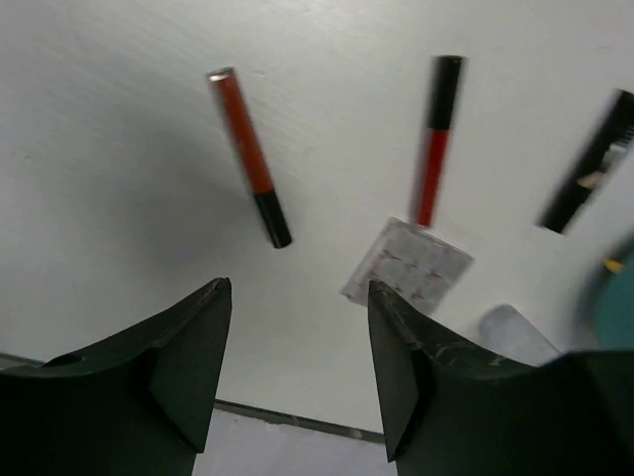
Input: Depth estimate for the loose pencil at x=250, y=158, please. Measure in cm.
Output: 21.6 cm.
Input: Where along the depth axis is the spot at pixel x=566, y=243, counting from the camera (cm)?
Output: 31.4 cm.
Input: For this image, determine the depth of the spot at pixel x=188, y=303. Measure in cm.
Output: 11.4 cm.
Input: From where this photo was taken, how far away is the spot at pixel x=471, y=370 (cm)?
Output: 6.7 cm.
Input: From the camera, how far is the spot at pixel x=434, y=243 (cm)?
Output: 27.2 cm.
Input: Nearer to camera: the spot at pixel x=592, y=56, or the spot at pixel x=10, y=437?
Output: The spot at pixel x=10, y=437.
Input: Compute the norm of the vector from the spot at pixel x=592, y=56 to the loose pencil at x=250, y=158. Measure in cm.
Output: 21.4 cm.
